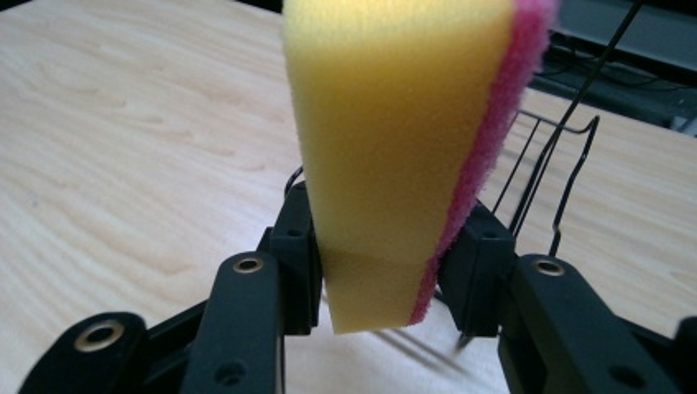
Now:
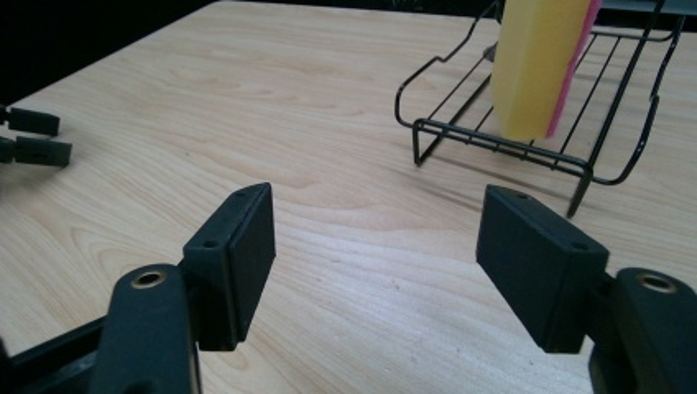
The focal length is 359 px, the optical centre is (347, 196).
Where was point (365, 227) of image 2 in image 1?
hidden
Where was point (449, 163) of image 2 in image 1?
hidden
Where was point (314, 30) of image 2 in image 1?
[231, 37]
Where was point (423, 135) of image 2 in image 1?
hidden
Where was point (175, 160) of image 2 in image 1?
[16, 210]
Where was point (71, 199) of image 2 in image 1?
out of view
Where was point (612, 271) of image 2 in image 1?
out of view
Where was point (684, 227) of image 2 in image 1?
hidden
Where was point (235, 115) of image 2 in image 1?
[111, 150]
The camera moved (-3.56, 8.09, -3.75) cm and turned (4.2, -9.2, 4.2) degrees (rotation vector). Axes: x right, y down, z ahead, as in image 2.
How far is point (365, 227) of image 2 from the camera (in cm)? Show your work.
In image 1: hidden, so can't triangulate
Depth by eye ≈ 24.1 cm
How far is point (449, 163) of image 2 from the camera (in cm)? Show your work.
In image 1: hidden, so can't triangulate
Depth by eye ≈ 27.2 cm
